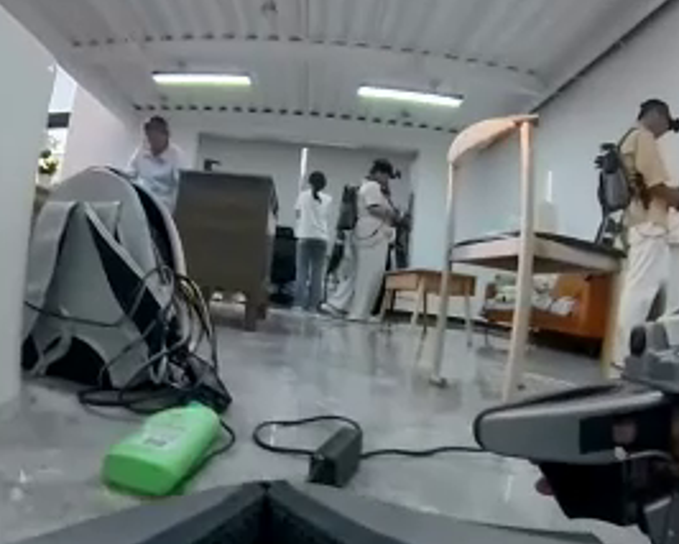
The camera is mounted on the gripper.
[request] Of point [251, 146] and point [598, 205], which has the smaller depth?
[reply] point [598, 205]
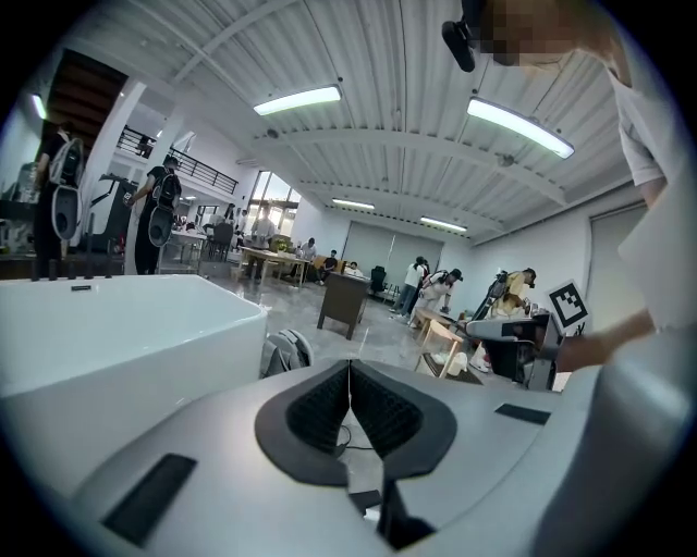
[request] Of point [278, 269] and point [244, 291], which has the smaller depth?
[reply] point [244, 291]
